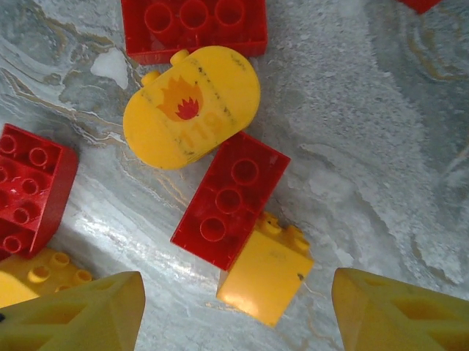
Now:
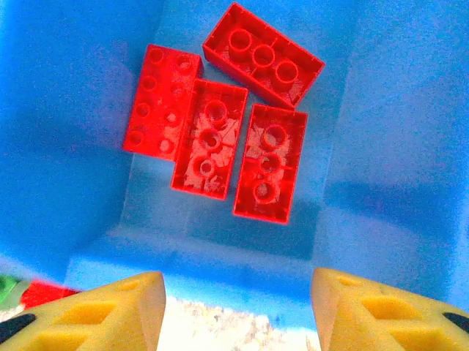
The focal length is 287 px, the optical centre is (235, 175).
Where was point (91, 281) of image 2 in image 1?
out of view
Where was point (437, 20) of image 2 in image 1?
out of view
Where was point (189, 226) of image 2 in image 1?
out of view
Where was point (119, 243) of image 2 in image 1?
out of view
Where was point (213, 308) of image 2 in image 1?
out of view
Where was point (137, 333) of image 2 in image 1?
on the gripper
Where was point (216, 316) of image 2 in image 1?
out of view
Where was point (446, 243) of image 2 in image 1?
out of view
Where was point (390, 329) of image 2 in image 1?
on the gripper
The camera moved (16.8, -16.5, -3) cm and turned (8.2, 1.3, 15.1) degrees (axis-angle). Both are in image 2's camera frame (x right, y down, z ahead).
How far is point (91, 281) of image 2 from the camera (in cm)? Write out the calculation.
Match in image 1: out of view, so can't triangulate
Depth by eye ~ 13.2 cm
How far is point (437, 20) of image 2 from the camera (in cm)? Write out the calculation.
Match in image 1: out of view, so can't triangulate
Depth by eye ~ 10.7 cm
